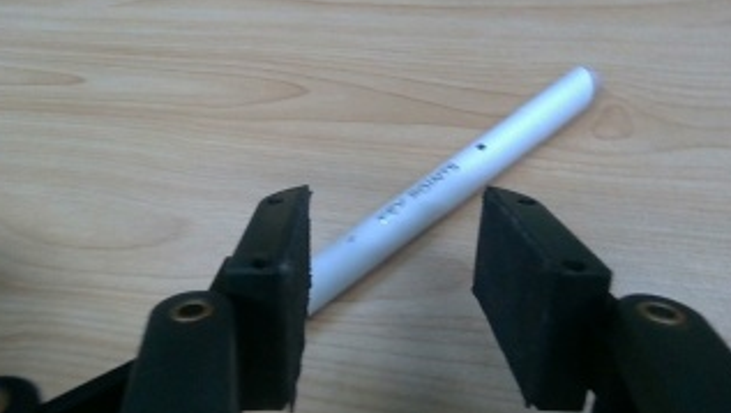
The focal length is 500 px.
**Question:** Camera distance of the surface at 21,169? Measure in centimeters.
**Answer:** 18.3

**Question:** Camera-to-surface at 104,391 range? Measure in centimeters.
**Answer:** 6.3

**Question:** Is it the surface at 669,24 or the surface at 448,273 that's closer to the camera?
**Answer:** surface at 448,273

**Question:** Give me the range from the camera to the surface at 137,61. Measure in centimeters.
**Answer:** 20.6

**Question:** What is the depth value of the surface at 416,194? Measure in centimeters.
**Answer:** 14.4

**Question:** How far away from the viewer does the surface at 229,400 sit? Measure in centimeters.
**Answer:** 5.4

